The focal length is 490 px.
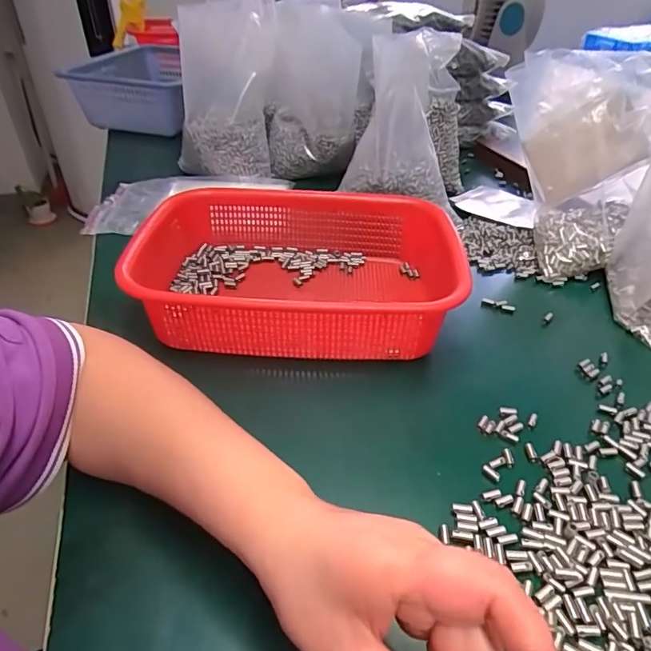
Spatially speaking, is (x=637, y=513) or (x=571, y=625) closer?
(x=571, y=625)

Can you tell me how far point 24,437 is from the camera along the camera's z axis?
0.264m

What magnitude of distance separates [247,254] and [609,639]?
17.97 inches

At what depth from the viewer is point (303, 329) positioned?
1.298ft

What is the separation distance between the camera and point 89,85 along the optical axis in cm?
86.0

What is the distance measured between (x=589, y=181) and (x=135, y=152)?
80.6 cm

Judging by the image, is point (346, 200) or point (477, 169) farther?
point (477, 169)

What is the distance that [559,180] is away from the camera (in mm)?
545

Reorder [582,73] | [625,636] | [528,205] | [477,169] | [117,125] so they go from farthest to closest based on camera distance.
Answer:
[117,125], [477,169], [528,205], [582,73], [625,636]

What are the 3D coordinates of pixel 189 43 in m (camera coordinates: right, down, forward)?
(-0.270, -0.559, 0.976)

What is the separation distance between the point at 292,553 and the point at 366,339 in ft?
0.726

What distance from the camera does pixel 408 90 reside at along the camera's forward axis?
1.688ft

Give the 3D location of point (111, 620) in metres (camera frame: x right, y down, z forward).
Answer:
(-0.114, 0.157, 0.263)

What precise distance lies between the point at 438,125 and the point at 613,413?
45.5cm

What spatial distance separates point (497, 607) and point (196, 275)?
42.7 cm

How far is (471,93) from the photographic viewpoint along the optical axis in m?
0.829

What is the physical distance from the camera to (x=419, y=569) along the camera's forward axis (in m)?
0.179

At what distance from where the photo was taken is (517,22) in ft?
3.369

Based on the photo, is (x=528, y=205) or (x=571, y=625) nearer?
(x=571, y=625)

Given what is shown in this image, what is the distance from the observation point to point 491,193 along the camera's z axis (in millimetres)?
715

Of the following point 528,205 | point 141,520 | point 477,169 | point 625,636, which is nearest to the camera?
point 625,636

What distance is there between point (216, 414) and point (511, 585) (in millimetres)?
185

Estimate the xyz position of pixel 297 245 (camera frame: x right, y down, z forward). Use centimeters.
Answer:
(-3.2, -9.2, 56.5)
